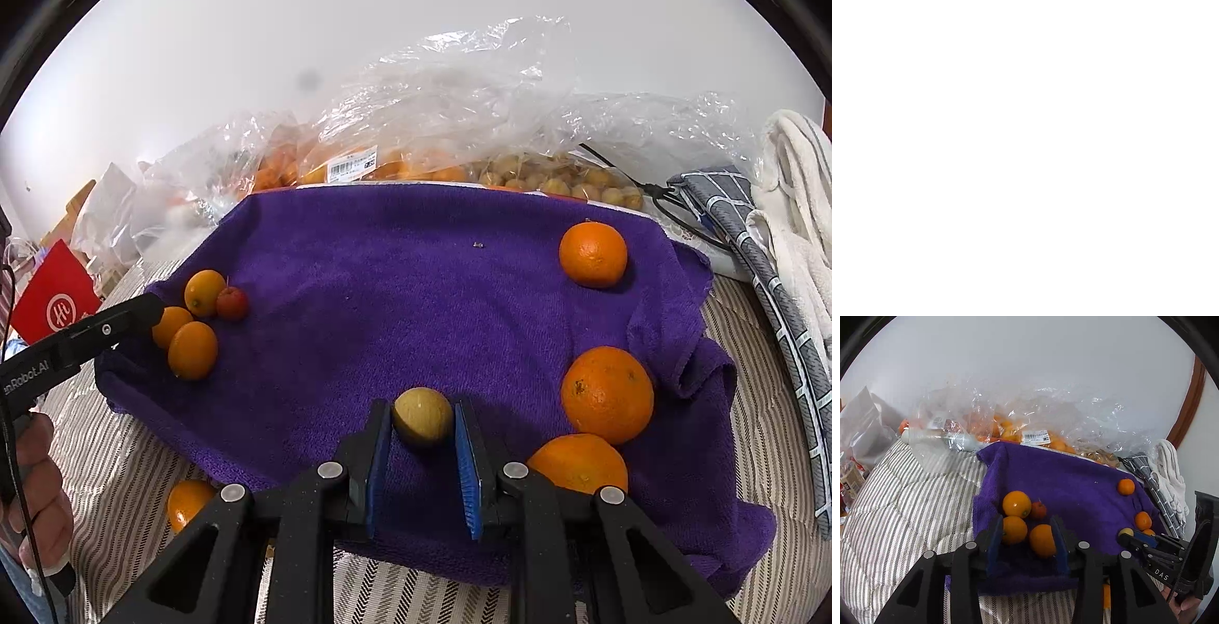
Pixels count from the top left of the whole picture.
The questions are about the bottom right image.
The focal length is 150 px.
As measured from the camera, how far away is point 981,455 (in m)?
0.214

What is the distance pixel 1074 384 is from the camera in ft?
0.982

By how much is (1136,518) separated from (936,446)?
399 mm

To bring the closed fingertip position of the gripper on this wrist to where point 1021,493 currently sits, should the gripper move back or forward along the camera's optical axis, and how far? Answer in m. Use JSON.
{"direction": "forward", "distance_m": 0.037}

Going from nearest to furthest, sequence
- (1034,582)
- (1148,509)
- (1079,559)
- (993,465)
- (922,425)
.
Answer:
(1079,559) → (1034,582) → (993,465) → (922,425) → (1148,509)

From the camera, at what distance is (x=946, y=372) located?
24.1cm

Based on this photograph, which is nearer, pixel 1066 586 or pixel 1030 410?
pixel 1066 586

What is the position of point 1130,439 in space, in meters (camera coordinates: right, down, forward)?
(0.277, -0.109, 0.309)

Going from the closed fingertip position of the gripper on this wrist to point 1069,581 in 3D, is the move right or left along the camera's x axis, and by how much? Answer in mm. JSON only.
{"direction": "right", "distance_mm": 38}

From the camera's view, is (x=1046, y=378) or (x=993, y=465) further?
(x=1046, y=378)

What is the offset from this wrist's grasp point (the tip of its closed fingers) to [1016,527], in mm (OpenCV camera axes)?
(-11, 11, 6)

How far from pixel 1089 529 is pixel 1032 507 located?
0.093 m

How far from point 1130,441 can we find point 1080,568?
378 mm

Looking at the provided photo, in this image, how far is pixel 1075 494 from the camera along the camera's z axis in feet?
0.775

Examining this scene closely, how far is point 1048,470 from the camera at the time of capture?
25.2 cm

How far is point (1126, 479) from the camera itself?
0.876ft

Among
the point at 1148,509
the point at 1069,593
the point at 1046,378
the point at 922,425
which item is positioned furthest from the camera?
the point at 1046,378

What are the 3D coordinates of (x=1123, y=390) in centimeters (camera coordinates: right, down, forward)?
(28.4, -26.8, 30.0)

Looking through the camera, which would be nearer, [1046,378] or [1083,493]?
[1083,493]

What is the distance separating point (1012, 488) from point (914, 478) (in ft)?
0.507

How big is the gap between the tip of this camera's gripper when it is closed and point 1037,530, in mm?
23

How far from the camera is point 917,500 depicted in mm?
152

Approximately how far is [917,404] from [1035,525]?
278 millimetres

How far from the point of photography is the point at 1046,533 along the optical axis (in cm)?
14.0

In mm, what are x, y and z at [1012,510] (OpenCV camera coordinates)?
(-18, 33, 157)

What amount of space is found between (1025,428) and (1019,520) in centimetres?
21.6

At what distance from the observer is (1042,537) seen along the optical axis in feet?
0.448
